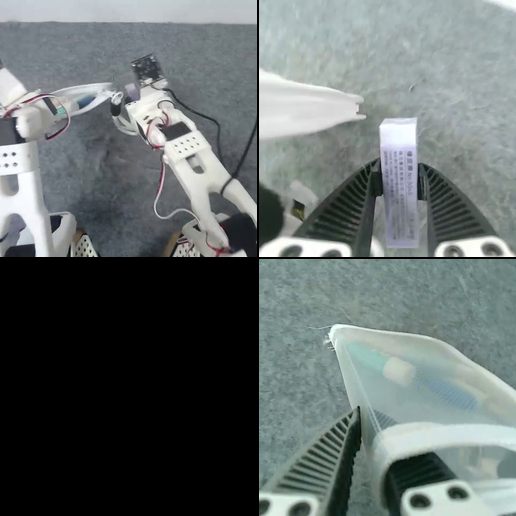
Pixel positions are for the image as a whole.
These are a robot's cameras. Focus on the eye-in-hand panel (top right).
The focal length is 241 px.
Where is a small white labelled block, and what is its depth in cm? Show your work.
Pixel: (398, 147)
Endpoints: (383, 183), (417, 182)
Apparent span = √((417 − 383)² + (183 − 182)²) = 34 px
Physical span ≈ 1.7 cm
Depth = focal length × physical span ÷ apparent span = 241 × 1.7 ÷ 34 = 12.0 cm
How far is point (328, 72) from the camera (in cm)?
28.8
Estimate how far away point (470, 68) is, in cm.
29.4
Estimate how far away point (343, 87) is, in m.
0.278
